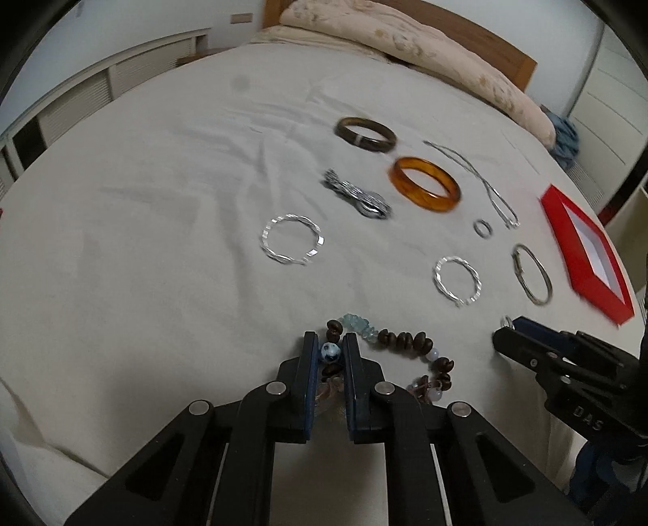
the point at (166, 380) camera range ... 0.089 meters.
the point at (227, 323) depth value ... 0.112 meters.
true distance the bed seen at (161, 170) to the point at (143, 406) ... 0.176 meters.
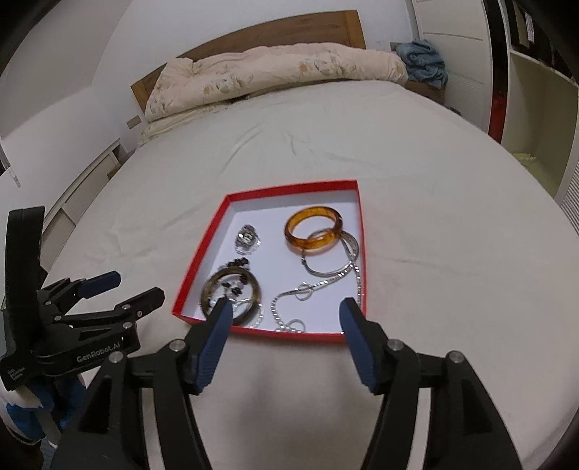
the red tray seen at (202, 249) camera range ... 0.287 meters.
the point at (322, 307) depth value ... 0.222 meters.
true distance the point at (163, 239) to the red tray seen at (202, 249) ... 0.149 meters.
